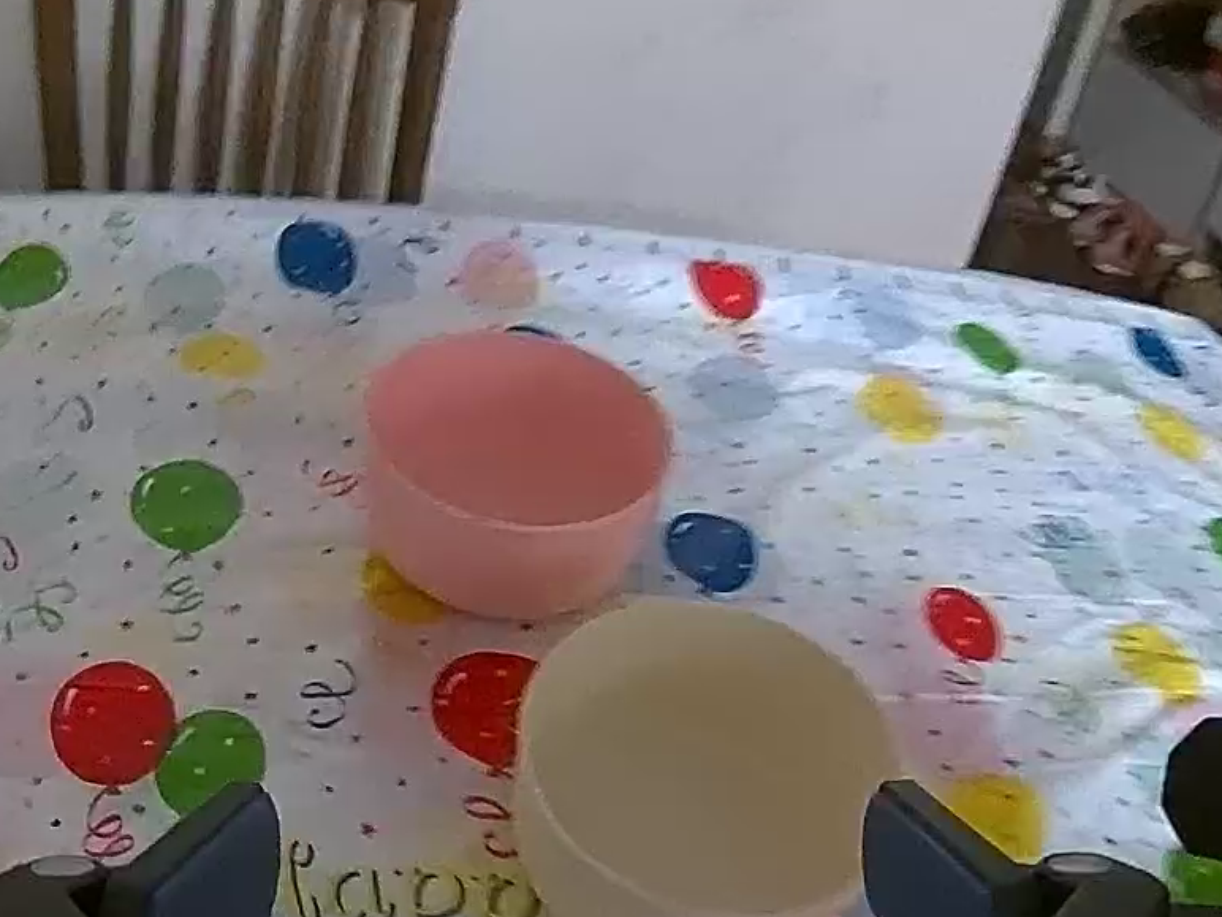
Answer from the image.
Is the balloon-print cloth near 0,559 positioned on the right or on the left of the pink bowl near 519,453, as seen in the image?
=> left
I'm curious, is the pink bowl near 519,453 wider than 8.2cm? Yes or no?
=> yes
